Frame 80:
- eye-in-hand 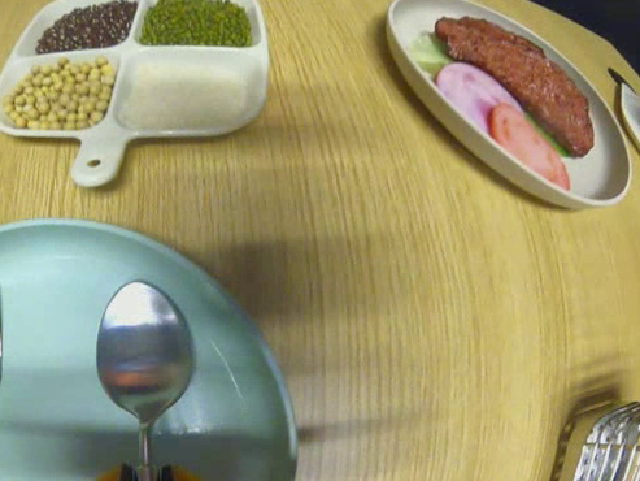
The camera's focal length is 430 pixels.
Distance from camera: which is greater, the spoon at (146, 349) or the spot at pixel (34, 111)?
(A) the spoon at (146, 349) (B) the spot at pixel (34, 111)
B

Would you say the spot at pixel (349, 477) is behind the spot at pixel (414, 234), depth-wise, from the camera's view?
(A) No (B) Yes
A

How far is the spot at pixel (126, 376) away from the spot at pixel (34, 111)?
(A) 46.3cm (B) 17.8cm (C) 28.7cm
B

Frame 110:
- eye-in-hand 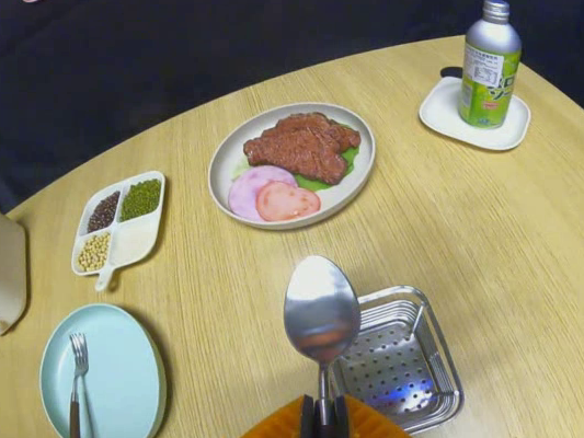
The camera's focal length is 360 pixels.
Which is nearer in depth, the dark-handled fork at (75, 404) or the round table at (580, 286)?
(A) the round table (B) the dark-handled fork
A

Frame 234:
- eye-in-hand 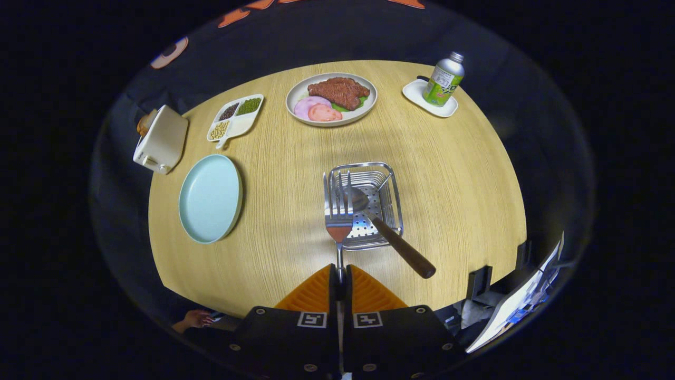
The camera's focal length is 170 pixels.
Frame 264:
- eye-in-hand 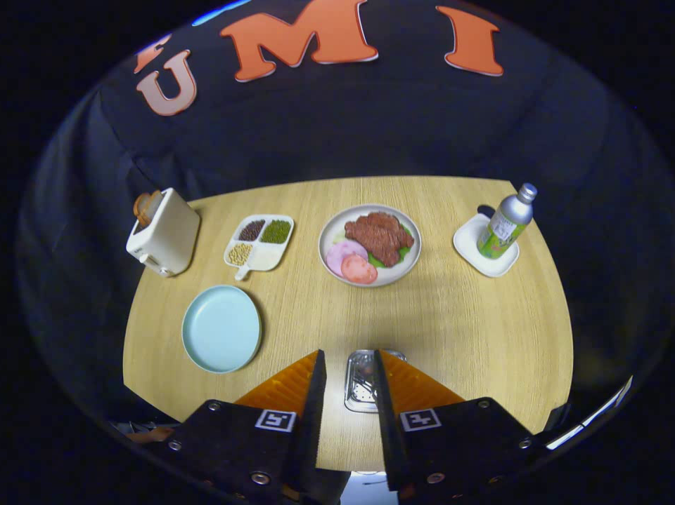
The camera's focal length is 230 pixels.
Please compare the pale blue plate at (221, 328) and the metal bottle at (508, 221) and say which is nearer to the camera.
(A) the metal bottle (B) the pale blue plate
A

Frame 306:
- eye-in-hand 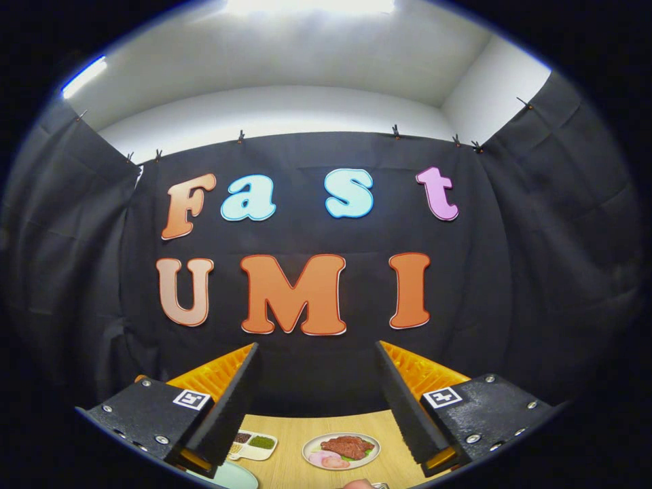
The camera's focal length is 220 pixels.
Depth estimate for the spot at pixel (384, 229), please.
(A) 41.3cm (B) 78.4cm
B

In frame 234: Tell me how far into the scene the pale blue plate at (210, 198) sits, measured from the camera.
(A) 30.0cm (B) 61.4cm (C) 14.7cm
A

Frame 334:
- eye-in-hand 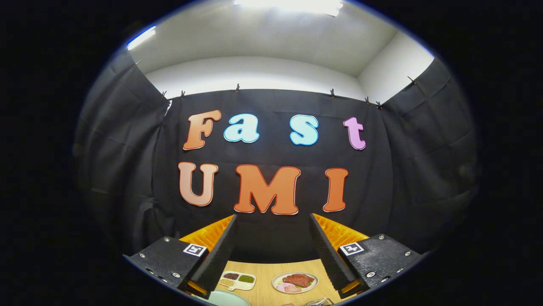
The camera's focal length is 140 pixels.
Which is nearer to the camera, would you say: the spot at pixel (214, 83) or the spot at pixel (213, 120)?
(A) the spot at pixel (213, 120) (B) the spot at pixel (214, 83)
A

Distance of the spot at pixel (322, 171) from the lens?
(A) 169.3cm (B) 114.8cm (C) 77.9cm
C

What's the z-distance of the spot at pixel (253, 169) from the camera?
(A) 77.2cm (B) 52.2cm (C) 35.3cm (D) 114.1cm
A

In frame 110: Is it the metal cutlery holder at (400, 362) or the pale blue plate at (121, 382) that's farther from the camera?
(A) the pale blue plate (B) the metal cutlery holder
A

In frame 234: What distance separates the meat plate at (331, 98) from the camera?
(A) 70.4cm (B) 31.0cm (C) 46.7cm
B

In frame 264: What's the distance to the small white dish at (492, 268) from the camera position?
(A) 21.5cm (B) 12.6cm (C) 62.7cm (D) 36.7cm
D

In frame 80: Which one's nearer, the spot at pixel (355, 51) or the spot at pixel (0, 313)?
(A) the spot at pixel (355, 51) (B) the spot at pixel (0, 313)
B

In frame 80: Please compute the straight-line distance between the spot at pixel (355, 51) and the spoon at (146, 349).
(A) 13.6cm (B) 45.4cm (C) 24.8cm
C

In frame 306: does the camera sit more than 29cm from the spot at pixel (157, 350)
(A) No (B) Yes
B

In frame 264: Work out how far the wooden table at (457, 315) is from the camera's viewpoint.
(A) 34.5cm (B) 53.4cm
A

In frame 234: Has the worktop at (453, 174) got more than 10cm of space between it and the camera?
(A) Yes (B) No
A

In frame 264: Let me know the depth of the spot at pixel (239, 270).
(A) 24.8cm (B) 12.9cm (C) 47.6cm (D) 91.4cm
C

